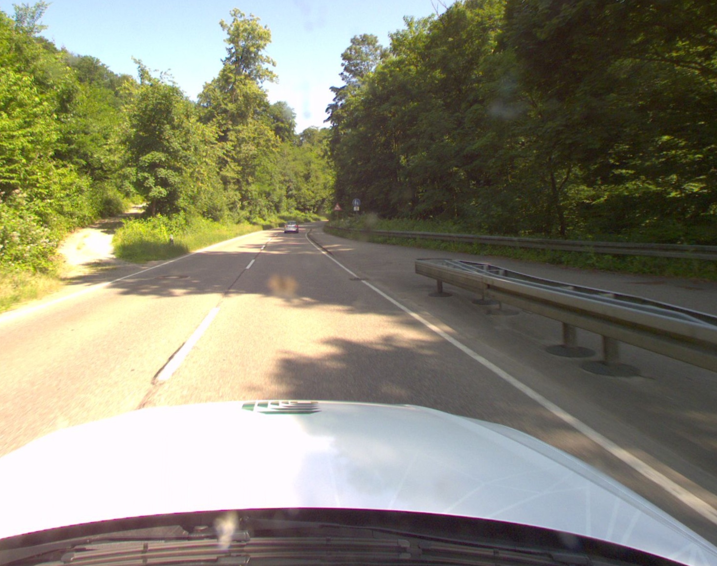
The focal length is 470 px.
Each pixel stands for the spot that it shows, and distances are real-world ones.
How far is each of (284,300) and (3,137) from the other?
14123 millimetres

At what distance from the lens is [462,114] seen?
93.0 feet

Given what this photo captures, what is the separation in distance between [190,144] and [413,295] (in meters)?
22.1

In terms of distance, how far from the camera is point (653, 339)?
4283 mm

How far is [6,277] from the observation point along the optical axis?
34.4ft

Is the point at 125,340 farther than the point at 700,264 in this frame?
No

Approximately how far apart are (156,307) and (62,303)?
2.13m

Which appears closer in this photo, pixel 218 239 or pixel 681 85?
pixel 681 85

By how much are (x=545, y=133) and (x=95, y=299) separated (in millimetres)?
13230

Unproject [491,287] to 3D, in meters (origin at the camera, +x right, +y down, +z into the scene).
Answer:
(1.84, 0.03, 7.34)

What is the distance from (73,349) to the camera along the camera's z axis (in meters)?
5.49

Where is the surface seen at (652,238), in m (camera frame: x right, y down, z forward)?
(7.62, -1.28, 14.12)

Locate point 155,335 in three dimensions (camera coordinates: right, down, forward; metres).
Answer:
(-2.85, 0.74, 6.30)

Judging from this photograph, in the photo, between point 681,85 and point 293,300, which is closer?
point 293,300

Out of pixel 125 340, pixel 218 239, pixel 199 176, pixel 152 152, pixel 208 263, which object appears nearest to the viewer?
pixel 125 340

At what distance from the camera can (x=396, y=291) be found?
11024 mm

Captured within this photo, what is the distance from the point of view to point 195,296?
32.4 feet

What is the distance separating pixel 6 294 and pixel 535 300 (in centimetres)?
995

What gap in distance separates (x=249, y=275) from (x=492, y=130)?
1818 centimetres

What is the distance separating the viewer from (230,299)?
31.1 ft

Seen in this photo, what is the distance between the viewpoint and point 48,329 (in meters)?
6.47

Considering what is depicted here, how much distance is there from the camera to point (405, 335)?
6.73m

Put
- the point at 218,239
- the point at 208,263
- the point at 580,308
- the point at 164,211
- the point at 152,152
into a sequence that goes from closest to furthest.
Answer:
1. the point at 580,308
2. the point at 208,263
3. the point at 152,152
4. the point at 164,211
5. the point at 218,239
